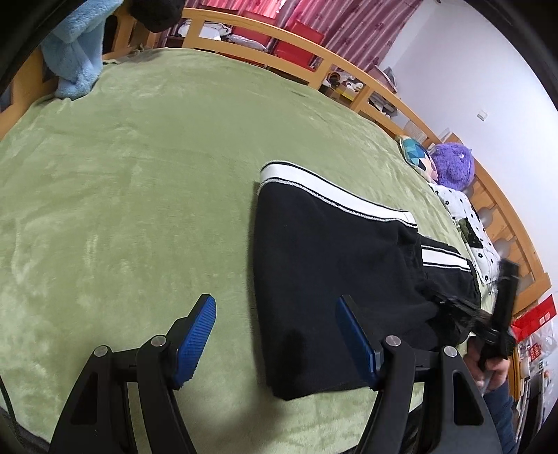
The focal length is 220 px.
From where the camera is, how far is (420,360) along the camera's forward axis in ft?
0.206

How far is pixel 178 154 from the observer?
26.0 cm

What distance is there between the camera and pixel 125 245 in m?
0.163

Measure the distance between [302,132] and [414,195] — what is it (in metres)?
0.477

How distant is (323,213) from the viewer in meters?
0.246

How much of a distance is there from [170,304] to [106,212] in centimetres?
12.2

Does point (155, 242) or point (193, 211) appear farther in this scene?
point (193, 211)

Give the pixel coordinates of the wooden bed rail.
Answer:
[265,35]

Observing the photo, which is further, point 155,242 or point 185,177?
point 185,177

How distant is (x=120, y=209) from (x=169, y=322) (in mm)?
129

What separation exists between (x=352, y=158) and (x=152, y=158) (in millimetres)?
494

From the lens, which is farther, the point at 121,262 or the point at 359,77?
the point at 359,77

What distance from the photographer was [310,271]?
207 millimetres

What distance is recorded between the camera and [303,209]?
238 millimetres

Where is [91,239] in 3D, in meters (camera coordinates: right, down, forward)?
(-0.176, -0.003, 0.148)

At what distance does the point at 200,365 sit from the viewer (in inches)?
5.43

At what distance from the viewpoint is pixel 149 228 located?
18.3cm

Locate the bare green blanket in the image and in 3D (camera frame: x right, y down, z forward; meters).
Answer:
(140, 175), at (-0.166, -0.082, 0.214)

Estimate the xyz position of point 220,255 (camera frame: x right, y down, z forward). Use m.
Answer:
(-0.054, 0.013, 0.203)
